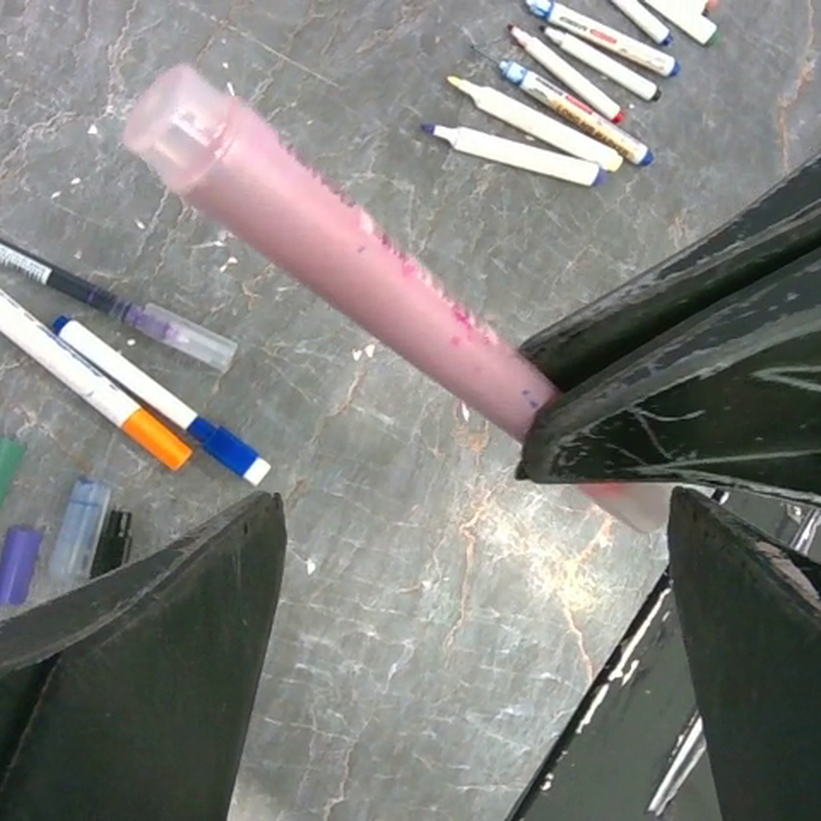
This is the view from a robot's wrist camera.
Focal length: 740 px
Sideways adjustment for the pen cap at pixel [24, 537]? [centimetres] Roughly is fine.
Left: 18 cm
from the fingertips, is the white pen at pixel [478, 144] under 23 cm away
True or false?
False
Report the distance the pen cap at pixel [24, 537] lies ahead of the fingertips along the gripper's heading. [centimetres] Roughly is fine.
7 cm
